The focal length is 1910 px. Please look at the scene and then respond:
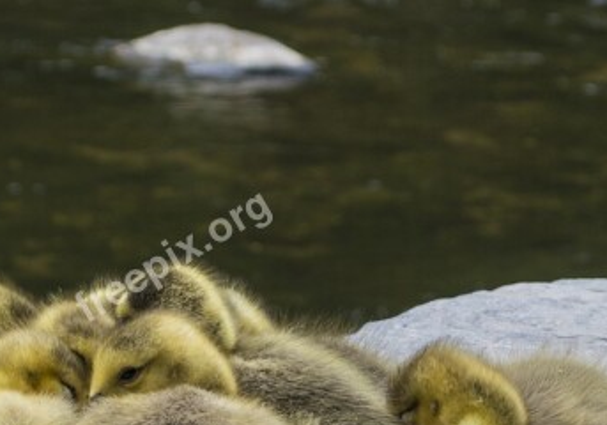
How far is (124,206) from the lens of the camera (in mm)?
14261

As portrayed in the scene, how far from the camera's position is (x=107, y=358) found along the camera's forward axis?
16.5ft

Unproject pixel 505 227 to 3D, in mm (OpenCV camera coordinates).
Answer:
(1483, 113, 14152)

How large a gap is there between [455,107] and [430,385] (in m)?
12.2

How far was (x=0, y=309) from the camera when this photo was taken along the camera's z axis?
5.74 m

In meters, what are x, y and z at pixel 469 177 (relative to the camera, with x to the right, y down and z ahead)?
(1.33, -0.27, 15.39)

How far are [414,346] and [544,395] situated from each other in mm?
1763

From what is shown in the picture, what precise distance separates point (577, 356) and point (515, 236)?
8.12 meters

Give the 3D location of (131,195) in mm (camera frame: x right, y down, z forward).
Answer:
(-1306, -129, 14518)

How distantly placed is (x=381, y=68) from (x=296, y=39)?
1.33 m

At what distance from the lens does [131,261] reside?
13126mm

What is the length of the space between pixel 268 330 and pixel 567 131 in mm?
11143

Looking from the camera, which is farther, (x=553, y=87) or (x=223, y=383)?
(x=553, y=87)

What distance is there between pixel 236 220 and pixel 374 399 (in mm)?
8569

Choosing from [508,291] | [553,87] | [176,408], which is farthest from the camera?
[553,87]

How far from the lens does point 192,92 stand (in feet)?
57.3

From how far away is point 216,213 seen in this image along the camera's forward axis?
14.1 meters

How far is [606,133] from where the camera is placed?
654 inches

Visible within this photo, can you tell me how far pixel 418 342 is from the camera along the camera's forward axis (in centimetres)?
719

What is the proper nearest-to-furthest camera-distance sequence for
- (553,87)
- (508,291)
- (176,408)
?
(176,408)
(508,291)
(553,87)

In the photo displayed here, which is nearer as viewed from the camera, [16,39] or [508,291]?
[508,291]

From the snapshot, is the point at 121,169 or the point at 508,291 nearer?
the point at 508,291

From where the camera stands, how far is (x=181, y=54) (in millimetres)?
18409
